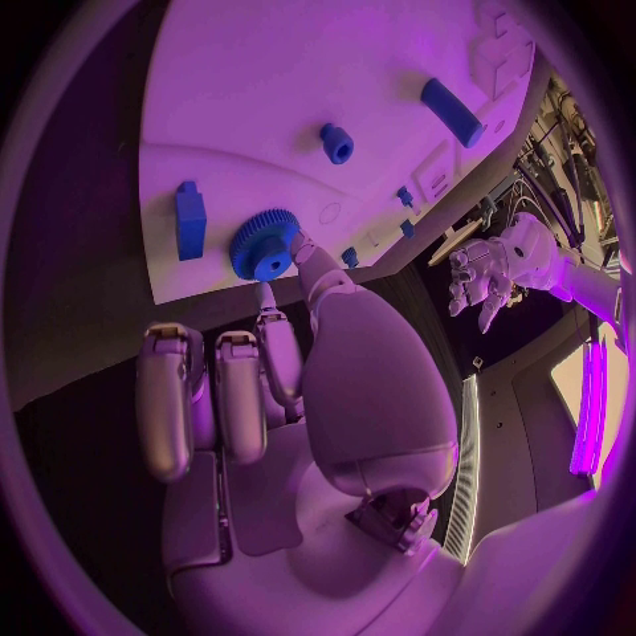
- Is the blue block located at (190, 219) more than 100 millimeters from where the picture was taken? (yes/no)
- No.
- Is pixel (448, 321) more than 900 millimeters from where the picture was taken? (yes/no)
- Yes.
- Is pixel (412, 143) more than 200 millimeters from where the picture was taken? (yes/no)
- No.
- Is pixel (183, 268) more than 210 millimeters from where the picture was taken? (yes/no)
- No.
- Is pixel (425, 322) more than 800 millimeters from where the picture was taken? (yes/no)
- Yes.
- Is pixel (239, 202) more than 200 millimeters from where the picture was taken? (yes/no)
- No.
